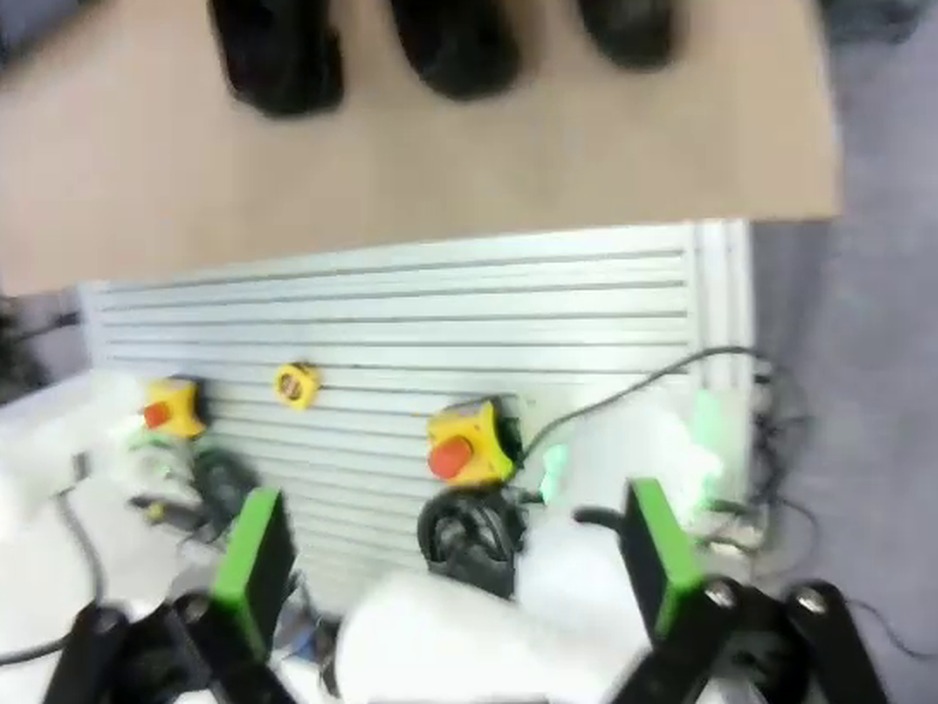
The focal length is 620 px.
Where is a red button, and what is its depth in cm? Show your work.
Position in the image: (449, 457)
Endpoints: (434, 473), (467, 440)
Apparent span = √((467 - 434)² + (473 - 440)²) = 47 px
Physical span ≈ 4.9 cm
Depth = focal length · physical span / apparent span = 620 · 4.9 / 47 = 64.6 cm
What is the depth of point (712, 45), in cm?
38.2
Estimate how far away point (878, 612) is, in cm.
125.0
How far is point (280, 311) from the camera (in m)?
0.801
